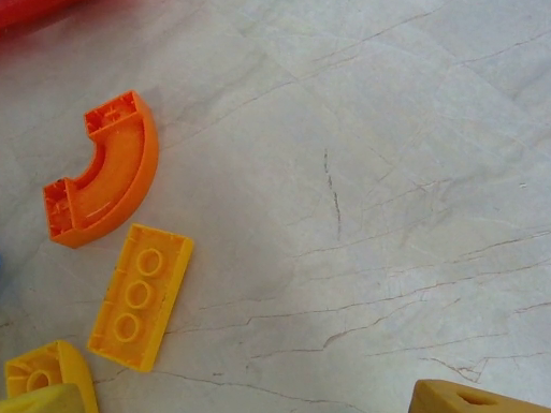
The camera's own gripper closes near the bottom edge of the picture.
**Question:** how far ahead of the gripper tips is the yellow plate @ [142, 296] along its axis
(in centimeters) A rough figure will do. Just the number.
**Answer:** 10

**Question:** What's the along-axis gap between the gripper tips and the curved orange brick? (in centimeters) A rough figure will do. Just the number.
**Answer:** 15

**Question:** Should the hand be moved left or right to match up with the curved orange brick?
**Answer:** left

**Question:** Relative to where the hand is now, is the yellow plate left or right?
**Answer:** left

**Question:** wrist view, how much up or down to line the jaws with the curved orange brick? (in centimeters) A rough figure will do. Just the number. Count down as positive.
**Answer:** -1

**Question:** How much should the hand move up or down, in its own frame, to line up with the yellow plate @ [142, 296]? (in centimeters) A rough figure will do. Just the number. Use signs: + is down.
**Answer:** 4

